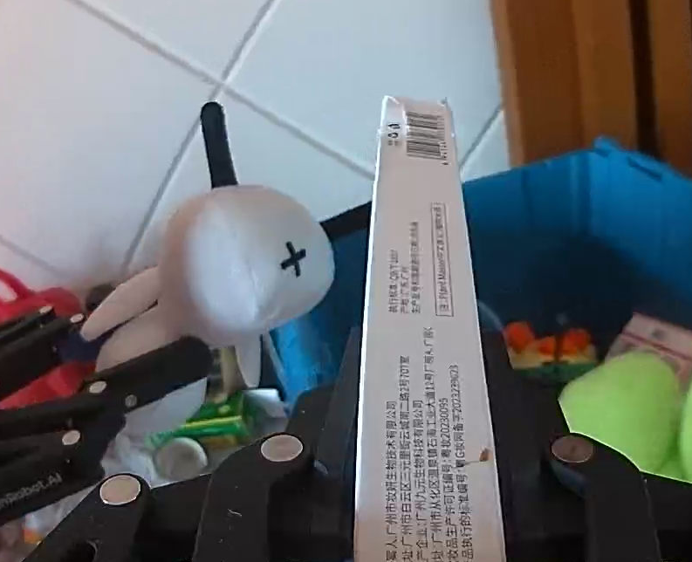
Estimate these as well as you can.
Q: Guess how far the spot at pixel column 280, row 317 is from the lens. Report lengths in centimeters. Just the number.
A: 18.0
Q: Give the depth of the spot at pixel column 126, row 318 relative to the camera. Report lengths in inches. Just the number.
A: 8.1
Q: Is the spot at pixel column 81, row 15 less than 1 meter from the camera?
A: Yes
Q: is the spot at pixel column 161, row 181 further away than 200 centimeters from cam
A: No
